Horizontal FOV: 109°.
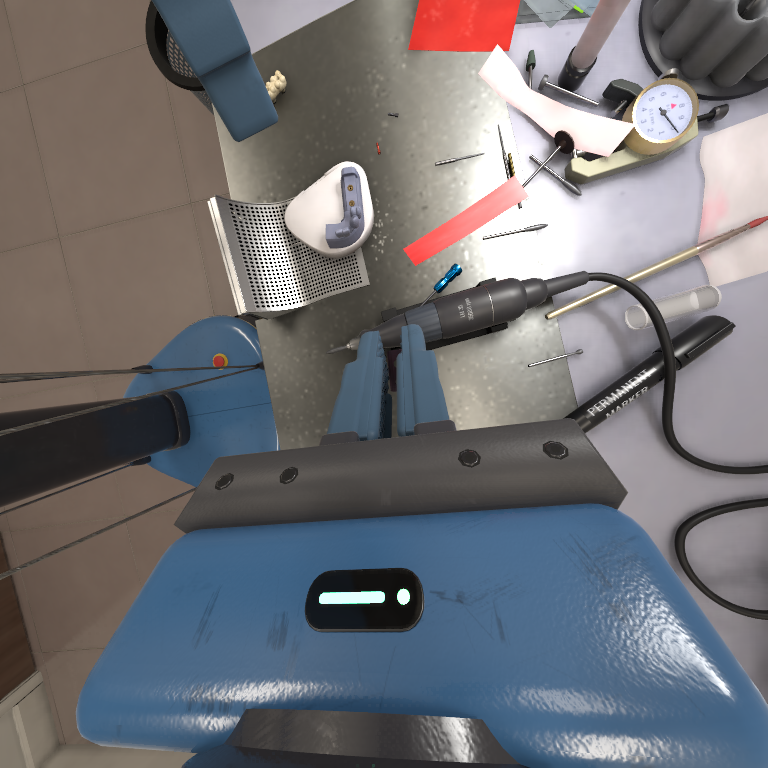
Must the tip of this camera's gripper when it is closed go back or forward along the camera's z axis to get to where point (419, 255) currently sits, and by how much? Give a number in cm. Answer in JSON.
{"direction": "forward", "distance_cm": 5.9}

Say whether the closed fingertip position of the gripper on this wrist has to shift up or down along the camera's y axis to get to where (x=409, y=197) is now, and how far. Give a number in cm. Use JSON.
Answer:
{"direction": "up", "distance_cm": 12.6}

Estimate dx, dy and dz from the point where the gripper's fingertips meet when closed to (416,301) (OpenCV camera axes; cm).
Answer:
(2.0, -4.7, 6.2)

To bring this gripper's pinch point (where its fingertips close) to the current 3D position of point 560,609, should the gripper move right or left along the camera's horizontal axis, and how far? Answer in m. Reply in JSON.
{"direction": "right", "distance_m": 0.018}

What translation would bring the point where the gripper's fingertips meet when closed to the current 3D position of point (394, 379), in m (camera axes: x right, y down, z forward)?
(0.000, 0.016, 0.004)

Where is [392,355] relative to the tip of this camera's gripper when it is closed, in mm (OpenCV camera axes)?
(-1, 3, 3)

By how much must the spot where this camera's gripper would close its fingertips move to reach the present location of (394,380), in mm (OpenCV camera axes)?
(0, 17, 4)

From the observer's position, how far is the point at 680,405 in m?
0.20

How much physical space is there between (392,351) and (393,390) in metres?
0.02

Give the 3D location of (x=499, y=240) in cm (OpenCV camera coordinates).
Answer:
(8.8, -10.9, 20.5)

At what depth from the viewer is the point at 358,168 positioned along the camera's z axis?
7.87 inches

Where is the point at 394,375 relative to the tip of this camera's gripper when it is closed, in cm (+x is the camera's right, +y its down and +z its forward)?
(0.0, 1.4, 0.4)

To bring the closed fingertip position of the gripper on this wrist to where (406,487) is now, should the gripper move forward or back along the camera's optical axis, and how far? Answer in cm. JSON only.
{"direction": "back", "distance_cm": 9.5}

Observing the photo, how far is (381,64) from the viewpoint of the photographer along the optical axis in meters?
0.20

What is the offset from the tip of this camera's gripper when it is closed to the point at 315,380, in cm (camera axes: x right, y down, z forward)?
(-6.4, 1.6, 7.5)

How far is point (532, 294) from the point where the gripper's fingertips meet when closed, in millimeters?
105

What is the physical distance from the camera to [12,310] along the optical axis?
1.16 meters

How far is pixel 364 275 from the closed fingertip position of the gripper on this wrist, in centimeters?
9.6
